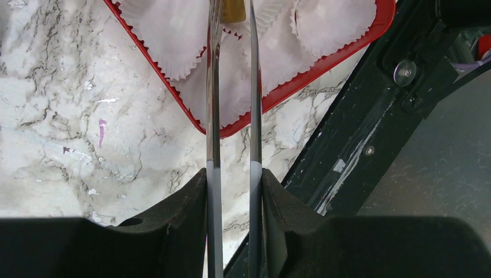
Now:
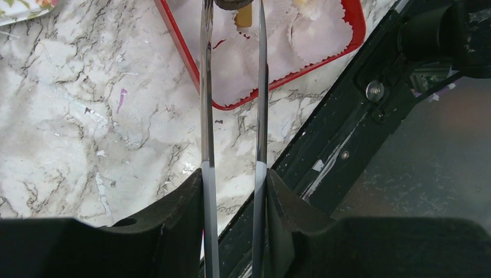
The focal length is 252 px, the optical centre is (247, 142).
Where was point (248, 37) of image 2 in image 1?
[239, 36]
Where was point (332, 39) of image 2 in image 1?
[349, 16]
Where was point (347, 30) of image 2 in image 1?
[369, 5]
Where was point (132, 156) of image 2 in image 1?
[127, 189]
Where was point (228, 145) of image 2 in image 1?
[233, 161]
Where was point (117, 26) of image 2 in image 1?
[77, 46]
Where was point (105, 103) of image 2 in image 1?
[84, 139]
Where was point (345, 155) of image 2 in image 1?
[370, 151]
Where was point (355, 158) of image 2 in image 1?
[381, 153]
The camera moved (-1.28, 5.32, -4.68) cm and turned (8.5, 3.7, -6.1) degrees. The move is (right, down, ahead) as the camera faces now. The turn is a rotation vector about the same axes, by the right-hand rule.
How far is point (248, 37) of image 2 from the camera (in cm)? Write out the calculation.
Match in image 1: (239, 36)
Lens distortion: small
Corrected for the turn = (239, 36) rotated by (-8.5, -3.7, 6.1) degrees = (232, 76)
Disparity in y = 76 - 37 = 39 px
Pixels from centre = 76 - 142 = -66 px
Depth = (focal length × move down - pixels from centre × move ahead) / disparity = (252 × 5.32 - (-66) × (-4.68)) / 39 = (1340.64 - 308.88) / 39 = 1031.76 / 39 = 26.5 cm
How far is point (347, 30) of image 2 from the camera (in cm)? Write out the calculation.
Match in image 1: (369, 5)
Lens distortion: small
Corrected for the turn = (369, 5) rotated by (-8.5, -3.7, 6.1) degrees = (353, 65)
Disparity in y = 65 - 30 = 35 px
Pixels from centre = 65 - 142 = -77 px
Depth = (focal length × move down - pixels from centre × move ahead) / disparity = (252 × 5.32 - (-77) × (-4.68)) / 35 = (1340.64 - 360.36) / 35 = 980.28 / 35 = 28.0 cm
